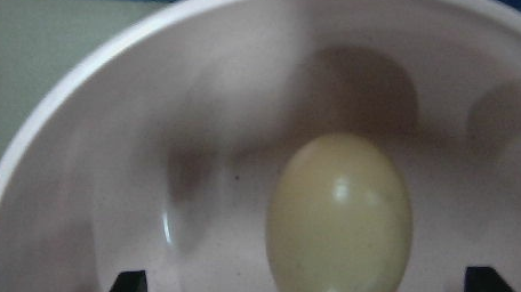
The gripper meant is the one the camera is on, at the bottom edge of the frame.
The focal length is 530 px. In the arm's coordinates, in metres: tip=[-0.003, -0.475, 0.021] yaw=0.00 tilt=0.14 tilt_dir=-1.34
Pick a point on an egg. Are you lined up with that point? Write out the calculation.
Egg: at (338, 229)
Spot straight below the gripper: (302, 283)
Offset right in the picture ≈ 0.009 m
Offset up in the picture ≈ 0.023 m
Picture right, in the arm's axes = (cos(yaw), sin(yaw)) = (cos(0.00), sin(0.00)) = (1.000, 0.000)
Picture up, in the arm's axes = (-sin(yaw), cos(yaw)) = (0.000, 1.000)
Move = offset right × picture right + offset up × picture up = 0.009 × (1.000, 0.000) + 0.023 × (0.000, 1.000) = (0.009, 0.023) m
New position = tip + move = (-0.003, -0.475) + (0.009, 0.023) = (0.006, -0.452) m
Distance to move = √(0.009² + 0.023²) = 0.025 m
Lined up (within 0.02 m)? 0.025 ≥ 0.02, so no
